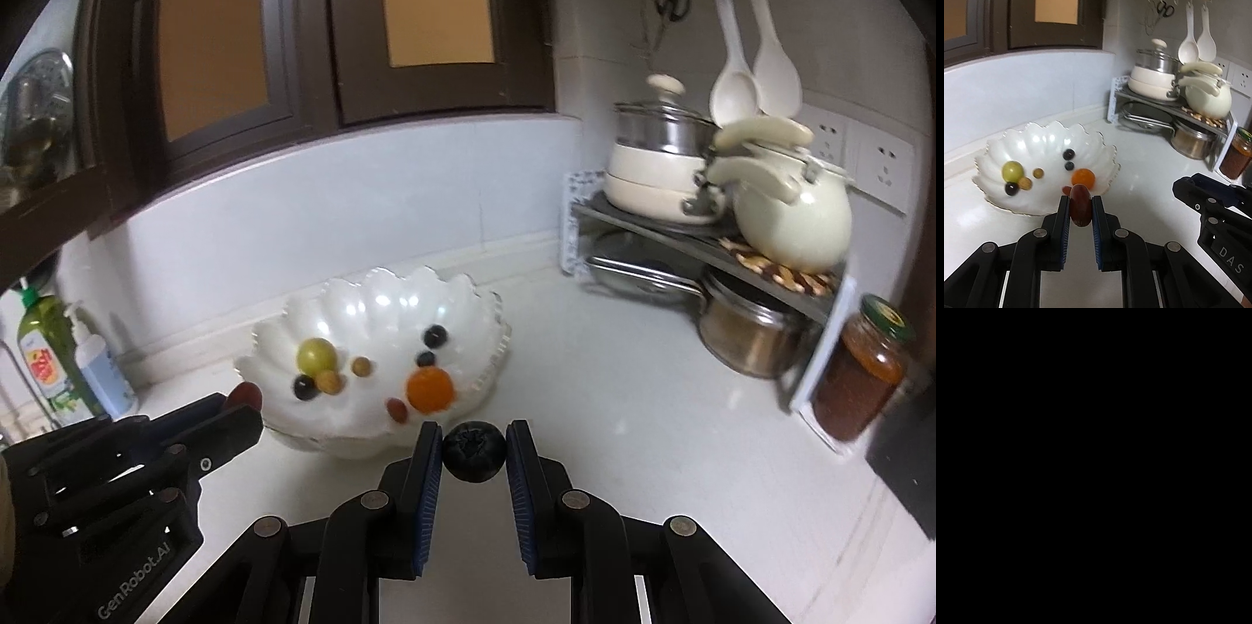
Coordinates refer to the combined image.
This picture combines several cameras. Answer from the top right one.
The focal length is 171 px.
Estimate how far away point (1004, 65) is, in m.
0.324
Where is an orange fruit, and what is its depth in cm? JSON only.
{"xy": [1083, 177], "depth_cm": 31.5}
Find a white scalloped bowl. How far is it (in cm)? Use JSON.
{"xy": [1038, 140], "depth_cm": 42.1}
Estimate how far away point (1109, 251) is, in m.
0.070
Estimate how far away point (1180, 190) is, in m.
0.134
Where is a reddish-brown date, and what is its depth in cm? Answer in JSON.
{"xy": [1080, 205], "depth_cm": 11.4}
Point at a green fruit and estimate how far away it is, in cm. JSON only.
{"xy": [1012, 170], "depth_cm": 31.6}
